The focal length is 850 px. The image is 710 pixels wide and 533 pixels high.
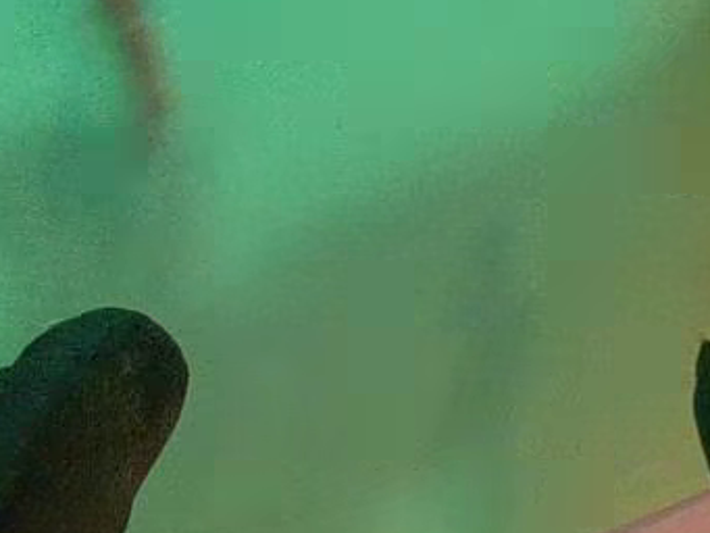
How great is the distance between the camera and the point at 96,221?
7.80 inches

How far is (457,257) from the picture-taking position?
245mm

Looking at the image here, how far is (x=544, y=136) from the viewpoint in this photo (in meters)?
0.23

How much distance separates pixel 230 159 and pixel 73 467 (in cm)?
13.8

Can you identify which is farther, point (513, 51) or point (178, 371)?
point (513, 51)

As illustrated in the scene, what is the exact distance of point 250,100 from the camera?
0.648 feet

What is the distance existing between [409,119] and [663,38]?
7.5 centimetres

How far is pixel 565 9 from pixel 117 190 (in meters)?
0.12

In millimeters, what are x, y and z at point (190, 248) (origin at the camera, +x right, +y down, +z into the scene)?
(-41, -4, 211)

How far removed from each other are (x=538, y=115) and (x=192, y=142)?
0.09 m

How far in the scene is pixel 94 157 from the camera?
190mm

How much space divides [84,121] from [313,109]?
0.05 metres

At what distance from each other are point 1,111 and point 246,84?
0.05 meters

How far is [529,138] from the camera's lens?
0.763 ft

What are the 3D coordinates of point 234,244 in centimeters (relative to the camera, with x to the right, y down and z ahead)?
(-3.1, -0.5, 21.5)

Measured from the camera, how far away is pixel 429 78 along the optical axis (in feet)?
0.70

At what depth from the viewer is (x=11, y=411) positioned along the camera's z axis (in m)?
0.07

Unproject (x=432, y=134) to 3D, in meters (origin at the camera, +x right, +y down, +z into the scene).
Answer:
(0.020, -0.034, 0.220)

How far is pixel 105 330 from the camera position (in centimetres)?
9.1

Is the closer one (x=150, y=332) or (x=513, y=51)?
(x=150, y=332)
